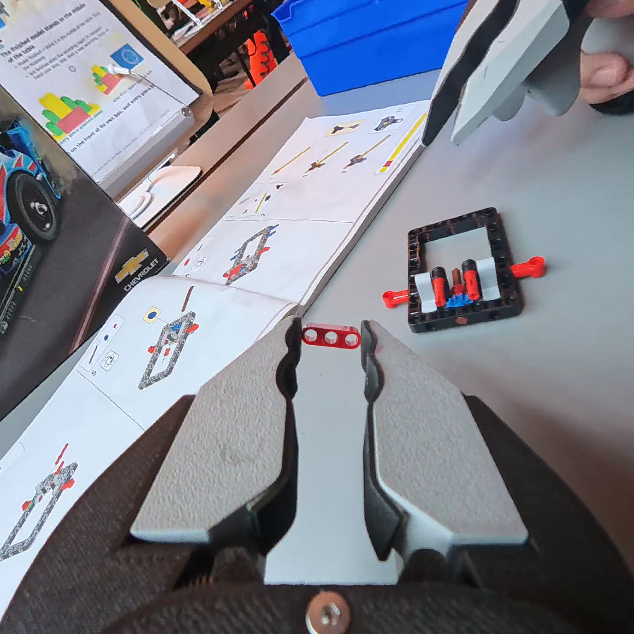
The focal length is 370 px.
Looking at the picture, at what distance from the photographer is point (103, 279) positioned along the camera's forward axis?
0.39 metres

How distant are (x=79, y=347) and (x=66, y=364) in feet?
0.07

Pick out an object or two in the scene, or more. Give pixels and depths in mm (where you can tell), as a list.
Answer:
- grey table (608,394): 144 mm
- blue bin (369,25): 436 mm
- small red three-hole beam (331,336)

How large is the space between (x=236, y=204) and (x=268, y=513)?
0.41 metres

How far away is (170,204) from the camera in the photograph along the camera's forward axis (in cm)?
54.9

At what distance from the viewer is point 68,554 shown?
0.06 m

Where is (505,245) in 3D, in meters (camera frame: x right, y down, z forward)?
(0.113, -0.040, 0.222)

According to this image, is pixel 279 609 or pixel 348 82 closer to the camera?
pixel 279 609

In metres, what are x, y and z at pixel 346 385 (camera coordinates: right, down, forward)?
(0.018, 0.040, 0.207)

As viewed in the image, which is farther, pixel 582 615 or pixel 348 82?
pixel 348 82

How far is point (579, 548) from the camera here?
5.6 cm

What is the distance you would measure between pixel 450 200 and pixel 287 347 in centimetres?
21.3

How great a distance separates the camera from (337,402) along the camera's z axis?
0.20 meters

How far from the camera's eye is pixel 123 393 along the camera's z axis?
29.3 centimetres

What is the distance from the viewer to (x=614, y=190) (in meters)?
0.21

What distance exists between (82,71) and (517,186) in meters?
0.50

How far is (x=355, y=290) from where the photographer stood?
258 mm
